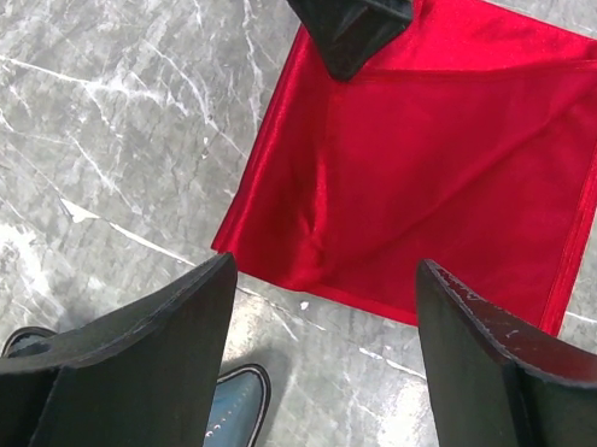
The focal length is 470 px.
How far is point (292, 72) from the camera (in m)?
0.32
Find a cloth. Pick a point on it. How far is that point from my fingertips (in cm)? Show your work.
Where the fingertips would meet: pixel (323, 268), depth ≈ 14.9 cm
Cloth: pixel (460, 152), depth ≈ 32.9 cm
Ahead = object depth − fingertip depth = 32.9 − 14.9 = 18.0 cm
Right of the fingertips ≈ 8.8 cm
Down from the fingertips ≈ -6.0 cm
Total distance = √(ahead² + right² + down²) = √(18.0² + 8.8² + (-6.0)²) = 20.9 cm
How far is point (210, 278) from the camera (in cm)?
12.3
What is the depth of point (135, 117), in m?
0.32
